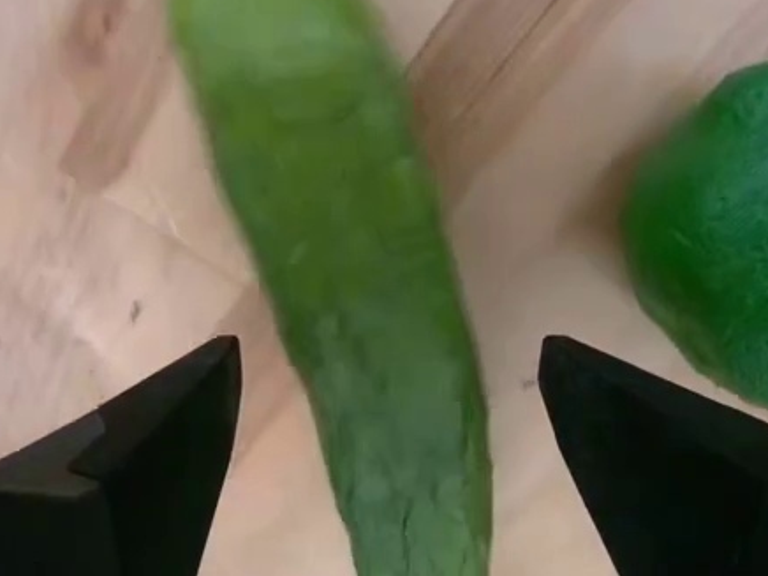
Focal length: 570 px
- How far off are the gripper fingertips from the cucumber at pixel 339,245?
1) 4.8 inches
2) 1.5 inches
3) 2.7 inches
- 2)
